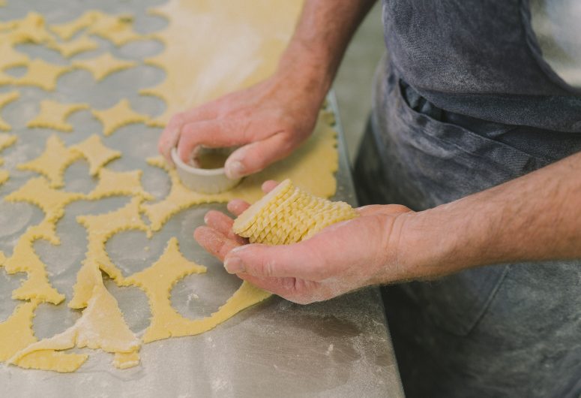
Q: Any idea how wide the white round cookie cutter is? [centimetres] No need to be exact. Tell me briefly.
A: 6 cm or so.
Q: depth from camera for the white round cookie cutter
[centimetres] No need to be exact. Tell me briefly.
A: 73 cm.
